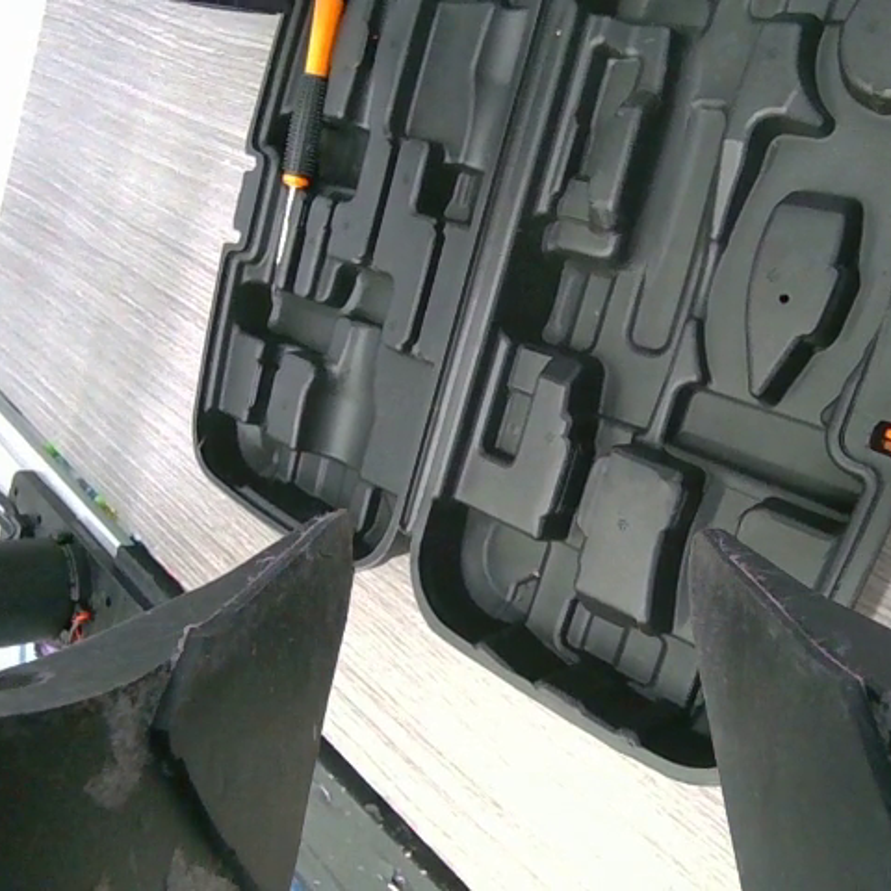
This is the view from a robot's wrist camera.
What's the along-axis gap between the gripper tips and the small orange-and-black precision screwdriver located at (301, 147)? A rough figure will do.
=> About 23 centimeters along the axis.
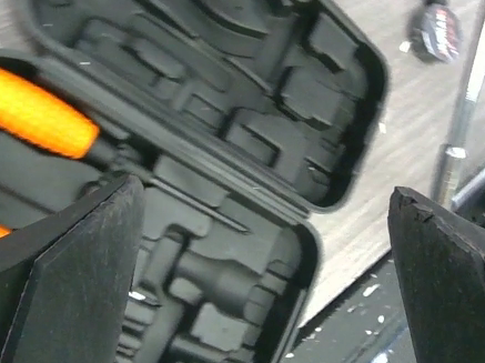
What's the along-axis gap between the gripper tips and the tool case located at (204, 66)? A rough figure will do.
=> About 17 centimeters along the axis.
